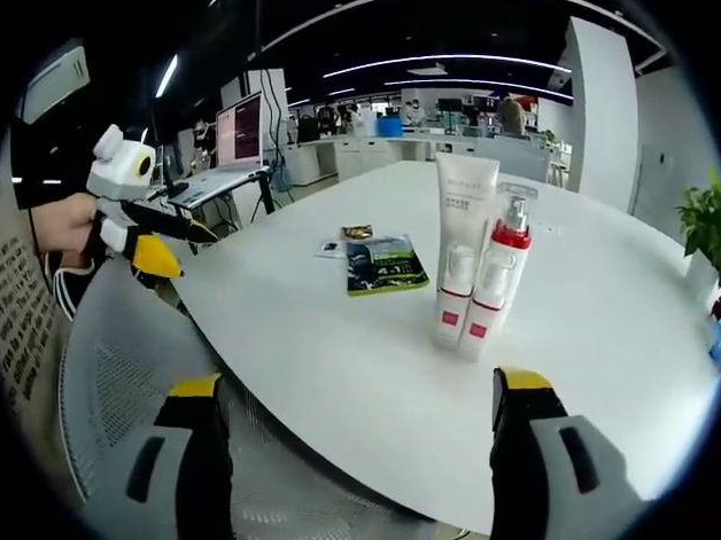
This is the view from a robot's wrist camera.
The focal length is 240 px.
(1) Please compute the straight-line distance between the tall white tube at x=465, y=218 and the white desk at x=340, y=349. [millimeters]
Solution: 190 mm
(2) Please identify which of the small red-labelled bottle at x=454, y=298 and the laptop at x=238, y=139 is nearest the camera.
Solution: The small red-labelled bottle
(3) How far away does the white desk at x=340, y=349 sit from the point where this was shot? [millimeters]
Solution: 258 mm
(4) Of the green packet at x=384, y=266 and the tall white tube at x=465, y=218, which sits deeper in the scene?
Solution: The green packet
(5) Depth check: is the point at x=331, y=79 in front of the small gold sachet at x=357, y=234 from the camera's point of view? Yes or no?
Solution: No
